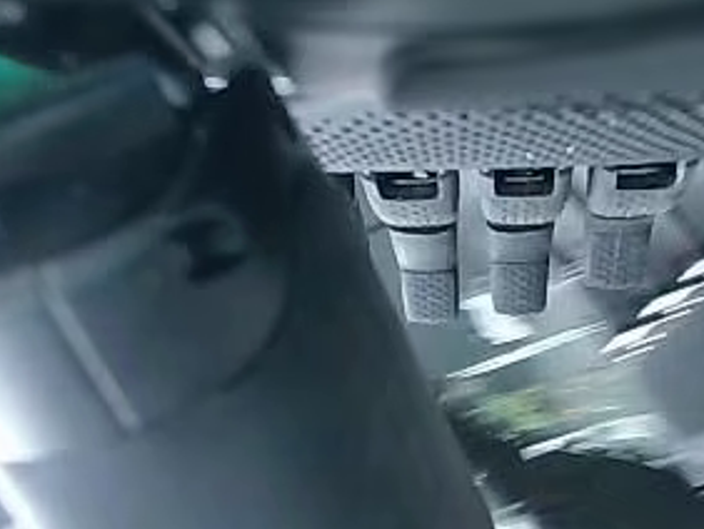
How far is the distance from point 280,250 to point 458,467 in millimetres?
31

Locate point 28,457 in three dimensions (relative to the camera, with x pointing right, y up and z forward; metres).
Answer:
(-0.027, -0.016, 0.064)

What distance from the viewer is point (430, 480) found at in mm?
73

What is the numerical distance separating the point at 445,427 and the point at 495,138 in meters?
0.033

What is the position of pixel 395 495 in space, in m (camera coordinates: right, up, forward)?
(0.004, -0.022, 0.069)

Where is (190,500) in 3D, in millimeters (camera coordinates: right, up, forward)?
(-14, -21, 65)

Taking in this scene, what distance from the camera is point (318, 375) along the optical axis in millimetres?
66

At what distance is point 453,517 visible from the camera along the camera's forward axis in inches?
2.95

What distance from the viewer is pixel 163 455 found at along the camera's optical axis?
6.4 centimetres

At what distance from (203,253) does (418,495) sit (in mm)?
31

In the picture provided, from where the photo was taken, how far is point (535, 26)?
5.2 centimetres

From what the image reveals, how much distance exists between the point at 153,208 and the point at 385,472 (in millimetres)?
31

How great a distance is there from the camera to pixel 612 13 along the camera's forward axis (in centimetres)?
5.0

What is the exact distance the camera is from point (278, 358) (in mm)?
65

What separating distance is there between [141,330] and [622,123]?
50 mm

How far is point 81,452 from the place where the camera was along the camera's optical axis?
63 mm

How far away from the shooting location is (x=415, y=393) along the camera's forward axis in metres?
0.074
